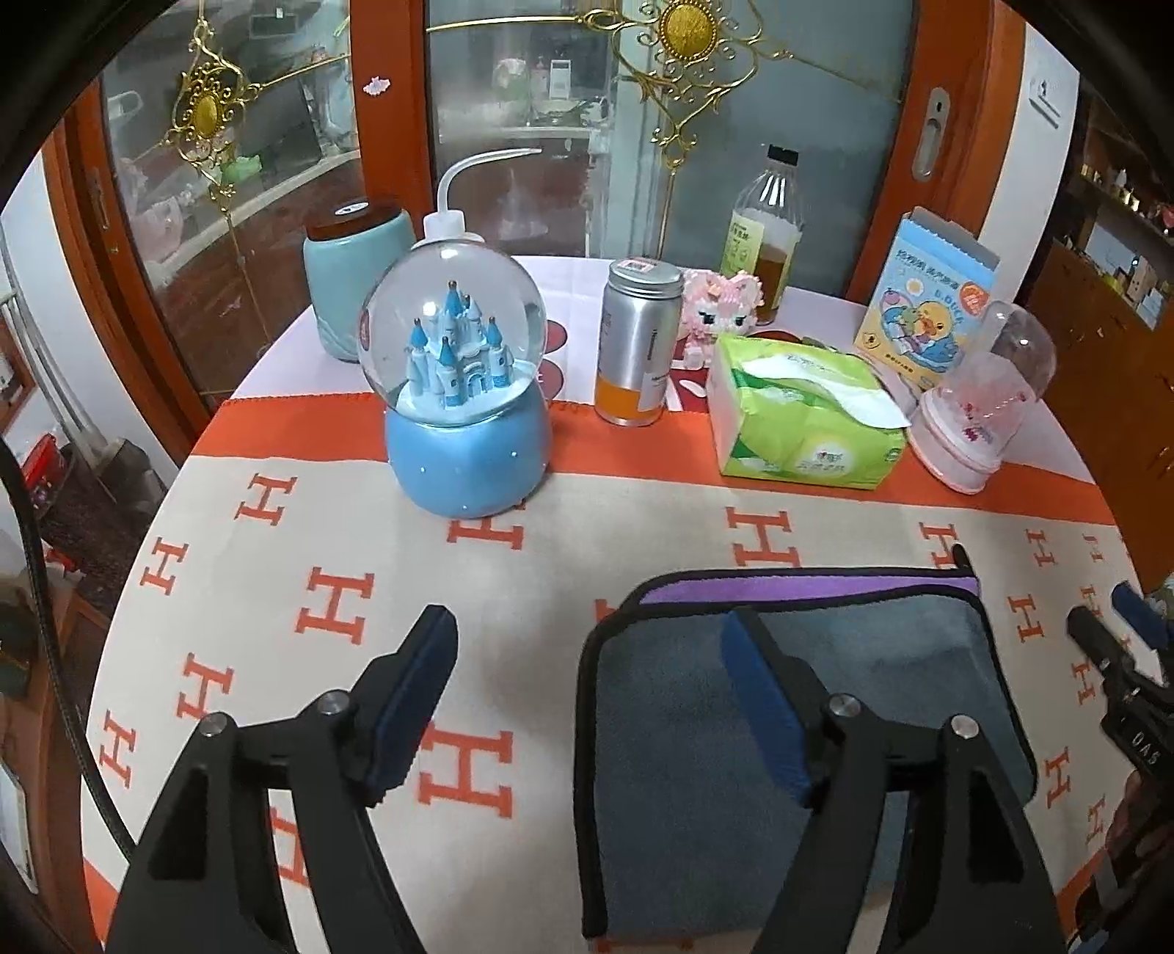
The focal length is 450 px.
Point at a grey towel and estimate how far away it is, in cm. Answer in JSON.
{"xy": [896, 661], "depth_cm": 21.0}
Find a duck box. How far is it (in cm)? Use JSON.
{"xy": [929, 309], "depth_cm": 35.0}
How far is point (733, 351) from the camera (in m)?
0.29
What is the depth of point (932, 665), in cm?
20.4
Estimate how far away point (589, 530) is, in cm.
27.2
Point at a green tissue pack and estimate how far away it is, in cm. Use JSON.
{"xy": [800, 419], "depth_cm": 26.0}
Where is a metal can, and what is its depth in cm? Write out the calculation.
Position in the image: (639, 342)
Opposite edges: (598, 338), (675, 347)
Size in the image = √((675 − 598)² + (347 − 338)²) = 78 px
Actual size ≈ 5.2 cm
Distance = focal length × actual size ÷ size in the image = 450 × 5.2 ÷ 78 = 30.0 cm
